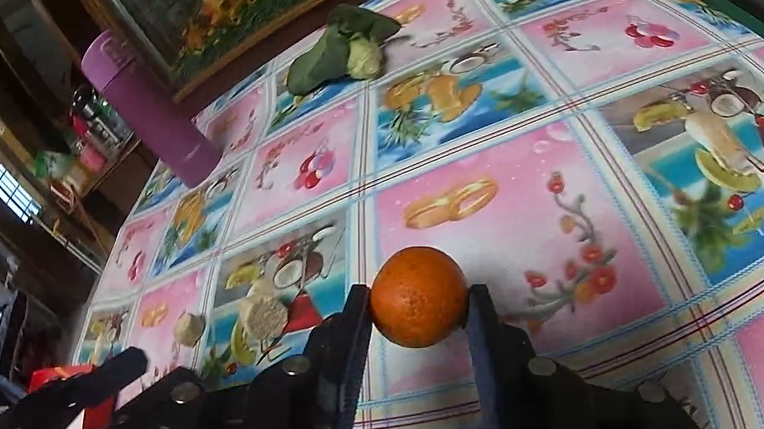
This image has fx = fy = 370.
The orange @ column 418, row 294, compared to the purple flask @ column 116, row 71, appears on the right side in the image.
Pushing the purple flask to the orange @ column 418, row 294 moves it, in depth from the camera, closer
